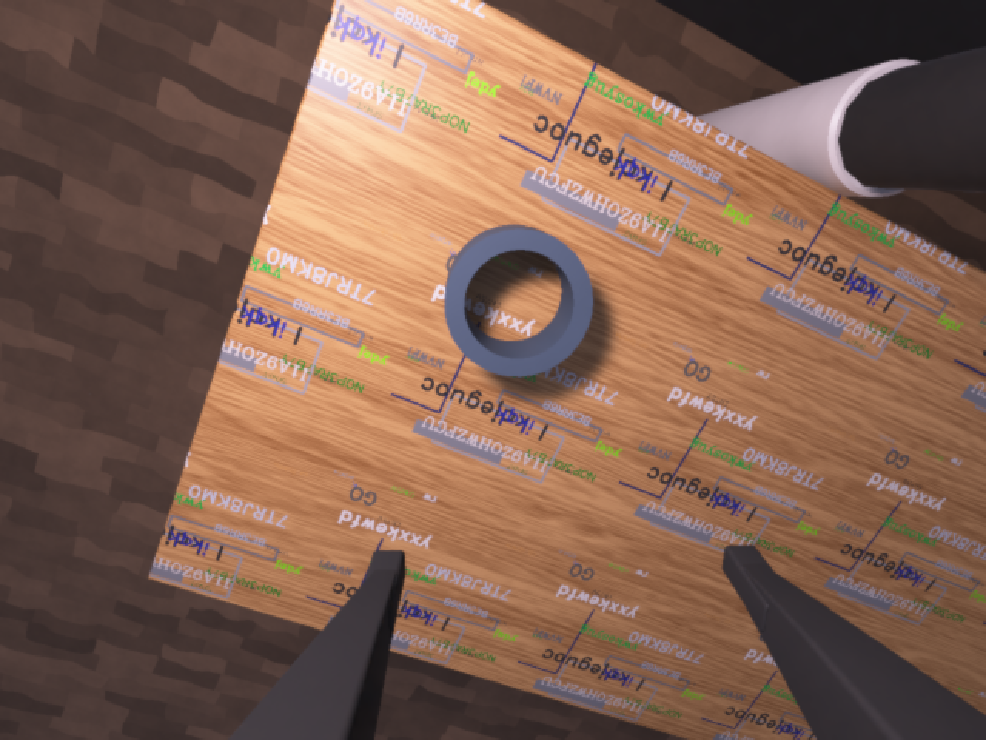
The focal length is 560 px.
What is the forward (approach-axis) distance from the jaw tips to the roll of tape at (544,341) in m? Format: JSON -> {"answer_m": 0.266}
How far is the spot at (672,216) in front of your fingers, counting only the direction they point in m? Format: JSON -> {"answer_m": 0.298}
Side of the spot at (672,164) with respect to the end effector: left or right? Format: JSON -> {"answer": "right"}
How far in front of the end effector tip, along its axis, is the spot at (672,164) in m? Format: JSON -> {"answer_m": 0.297}
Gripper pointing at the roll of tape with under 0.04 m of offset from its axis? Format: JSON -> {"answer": true}
